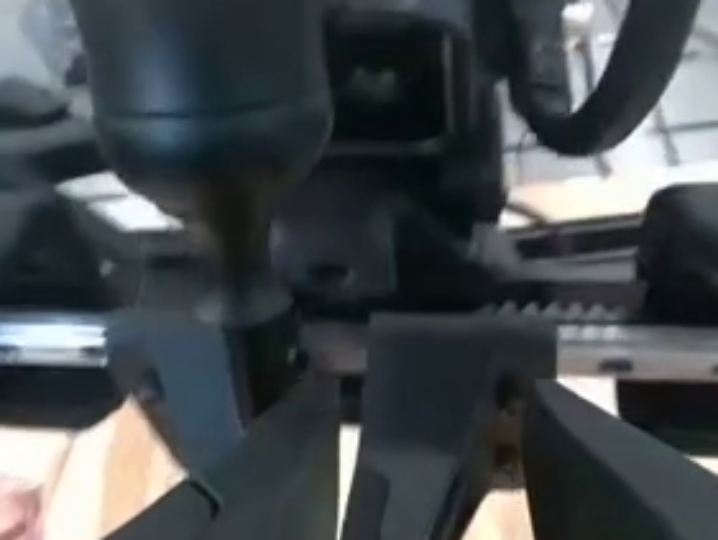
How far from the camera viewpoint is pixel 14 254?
14.9 centimetres

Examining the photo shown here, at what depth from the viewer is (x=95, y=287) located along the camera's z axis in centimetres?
15.7

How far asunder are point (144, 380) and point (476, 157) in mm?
64

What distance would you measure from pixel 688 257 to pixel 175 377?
0.080 meters

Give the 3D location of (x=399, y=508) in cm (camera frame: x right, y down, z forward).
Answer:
(0.6, 3.3, 11.7)

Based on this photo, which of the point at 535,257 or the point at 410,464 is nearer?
the point at 410,464

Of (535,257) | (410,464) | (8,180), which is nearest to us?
(410,464)

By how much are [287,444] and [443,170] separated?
0.067m

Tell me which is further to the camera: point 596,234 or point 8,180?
point 596,234

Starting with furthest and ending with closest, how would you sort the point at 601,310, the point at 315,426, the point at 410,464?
1. the point at 601,310
2. the point at 410,464
3. the point at 315,426

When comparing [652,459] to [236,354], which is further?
[236,354]

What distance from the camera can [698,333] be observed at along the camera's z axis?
13.8 cm

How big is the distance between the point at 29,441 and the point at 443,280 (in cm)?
40.3

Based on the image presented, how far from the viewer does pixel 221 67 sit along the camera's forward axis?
3.07 inches

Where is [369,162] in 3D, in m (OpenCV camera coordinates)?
(0.002, -0.018, 0.137)

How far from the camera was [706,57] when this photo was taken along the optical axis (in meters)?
3.350

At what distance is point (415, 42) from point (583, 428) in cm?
5.7

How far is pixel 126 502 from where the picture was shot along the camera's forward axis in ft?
1.392

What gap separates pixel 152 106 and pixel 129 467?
403 millimetres

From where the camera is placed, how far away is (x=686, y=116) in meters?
2.844

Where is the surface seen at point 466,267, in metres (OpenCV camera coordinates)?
(0.018, 0.000, 0.141)

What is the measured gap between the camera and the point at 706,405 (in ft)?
0.513

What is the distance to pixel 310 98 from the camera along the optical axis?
0.085 metres
